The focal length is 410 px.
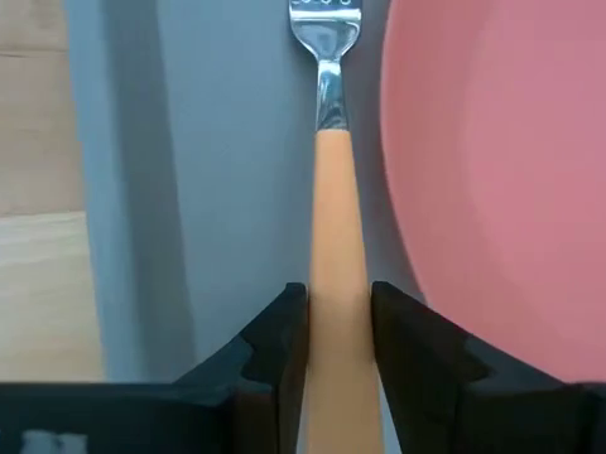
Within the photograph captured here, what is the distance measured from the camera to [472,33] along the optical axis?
0.15m

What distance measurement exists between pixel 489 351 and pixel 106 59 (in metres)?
0.11

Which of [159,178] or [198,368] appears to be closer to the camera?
[198,368]

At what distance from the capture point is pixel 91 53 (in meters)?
0.10

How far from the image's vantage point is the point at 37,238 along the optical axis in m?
0.12

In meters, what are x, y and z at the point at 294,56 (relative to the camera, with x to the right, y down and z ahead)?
(-0.003, -0.058, 0.138)

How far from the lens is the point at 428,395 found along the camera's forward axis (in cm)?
6.6

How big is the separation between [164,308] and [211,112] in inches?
2.43

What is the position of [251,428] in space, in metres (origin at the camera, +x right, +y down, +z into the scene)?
(-0.006, 0.022, 0.044)

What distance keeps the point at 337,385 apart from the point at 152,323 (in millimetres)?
53

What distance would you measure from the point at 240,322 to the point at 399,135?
0.08 metres

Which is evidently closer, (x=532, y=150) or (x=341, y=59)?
(x=341, y=59)

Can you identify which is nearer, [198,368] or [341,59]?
[198,368]

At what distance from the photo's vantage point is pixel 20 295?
11.3cm

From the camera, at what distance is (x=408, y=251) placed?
127 millimetres

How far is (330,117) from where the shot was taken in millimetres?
118

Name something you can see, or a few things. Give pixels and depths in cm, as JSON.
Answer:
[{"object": "tan-handled fork", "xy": [328, 164], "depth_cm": 11.1}, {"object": "plate", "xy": [544, 189], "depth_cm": 16.1}]

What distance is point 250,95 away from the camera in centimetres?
13.3
